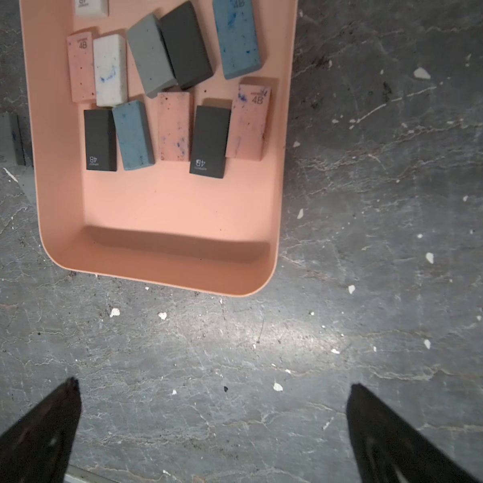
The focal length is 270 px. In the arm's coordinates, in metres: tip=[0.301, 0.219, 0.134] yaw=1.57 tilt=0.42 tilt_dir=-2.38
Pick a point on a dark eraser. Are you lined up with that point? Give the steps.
Dark eraser: pixel (213, 118)
Spot straight below the gripper: (267, 284)
Gap right in the image ≈ -0.040 m
Gap up in the image ≈ 0.115 m
Image right, in the arm's axes = (cos(yaw), sin(yaw)) = (cos(1.57), sin(1.57)) = (0.001, 1.000)
Image up, in the arm's axes = (-sin(yaw), cos(yaw)) = (-1.000, 0.001)
Move = gap right × image right + gap up × image up = -0.040 × (0.001, 1.000) + 0.115 × (-1.000, 0.001) = (-0.115, -0.040) m
New position = tip + move = (0.301, 0.219) + (-0.115, -0.040) = (0.186, 0.179) m
Length of the move = √((-0.115)² + (-0.040)²) = 0.122 m
Lined up (within 0.02 m)? 0.122 ≥ 0.02, so no
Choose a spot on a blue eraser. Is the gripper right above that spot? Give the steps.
Blue eraser: pixel (235, 17)
Spot straight below the gripper: (267, 284)
Gap right in the image ≈ -0.025 m
Gap up in the image ≈ 0.172 m
Image right, in the arm's axes = (cos(yaw), sin(yaw)) = (cos(1.57), sin(1.57)) = (0.001, 1.000)
Image up, in the arm's axes = (-sin(yaw), cos(yaw)) = (-1.000, 0.001)
Move = gap right × image right + gap up × image up = -0.025 × (0.001, 1.000) + 0.172 × (-1.000, 0.001) = (-0.172, -0.025) m
New position = tip + move = (0.301, 0.219) + (-0.172, -0.025) = (0.129, 0.194) m
Length of the move = √((-0.172)² + (-0.025)²) = 0.174 m
Lined up (within 0.02 m)? 0.174 ≥ 0.02, so no
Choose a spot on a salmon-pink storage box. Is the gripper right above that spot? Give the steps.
Salmon-pink storage box: pixel (162, 225)
Spot straight below the gripper: (267, 284)
Gap right in the image ≈ -0.089 m
Gap up in the image ≈ 0.041 m
Image right, in the arm's axes = (cos(yaw), sin(yaw)) = (cos(1.57), sin(1.57)) = (0.001, 1.000)
Image up, in the arm's axes = (-sin(yaw), cos(yaw)) = (-1.000, 0.001)
Move = gap right × image right + gap up × image up = -0.089 × (0.001, 1.000) + 0.041 × (-1.000, 0.001) = (-0.041, -0.089) m
New position = tip + move = (0.301, 0.219) + (-0.041, -0.089) = (0.260, 0.130) m
Length of the move = √((-0.041)² + (-0.089)²) = 0.098 m
Lined up (within 0.02 m)? 0.098 ≥ 0.02, so no
